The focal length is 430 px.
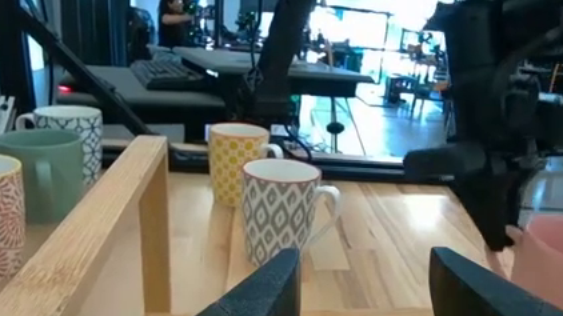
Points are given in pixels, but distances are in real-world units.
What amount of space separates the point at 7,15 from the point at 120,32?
4.843m

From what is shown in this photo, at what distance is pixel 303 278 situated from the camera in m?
0.457

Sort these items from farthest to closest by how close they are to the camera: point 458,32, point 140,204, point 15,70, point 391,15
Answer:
point 391,15 > point 15,70 > point 458,32 > point 140,204

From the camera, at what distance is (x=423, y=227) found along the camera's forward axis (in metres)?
0.602

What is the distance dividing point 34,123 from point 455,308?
2.168 feet

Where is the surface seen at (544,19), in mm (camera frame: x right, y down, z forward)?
(189, -100, 299)

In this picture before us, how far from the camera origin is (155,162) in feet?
0.877

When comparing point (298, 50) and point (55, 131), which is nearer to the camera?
point (55, 131)

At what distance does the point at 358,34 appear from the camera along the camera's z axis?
4754 mm

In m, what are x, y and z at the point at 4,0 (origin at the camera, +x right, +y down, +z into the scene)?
(-0.382, -0.217, 0.662)

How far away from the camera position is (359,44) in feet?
15.691

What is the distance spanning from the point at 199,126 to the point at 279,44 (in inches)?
18.29

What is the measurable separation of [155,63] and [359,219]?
0.940m

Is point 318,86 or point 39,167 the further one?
point 318,86

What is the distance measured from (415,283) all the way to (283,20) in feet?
1.318

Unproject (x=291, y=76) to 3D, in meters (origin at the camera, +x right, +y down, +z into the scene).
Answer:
(0.029, -0.207, 1.134)

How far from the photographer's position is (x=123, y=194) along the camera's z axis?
0.209 m

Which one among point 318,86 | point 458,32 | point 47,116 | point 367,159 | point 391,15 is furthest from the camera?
point 391,15

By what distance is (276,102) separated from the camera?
0.724 metres

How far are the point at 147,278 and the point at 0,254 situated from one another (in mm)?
182

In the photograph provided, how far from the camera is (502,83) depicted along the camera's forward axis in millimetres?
332

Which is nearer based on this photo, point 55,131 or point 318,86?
point 55,131

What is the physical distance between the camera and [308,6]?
0.616 metres
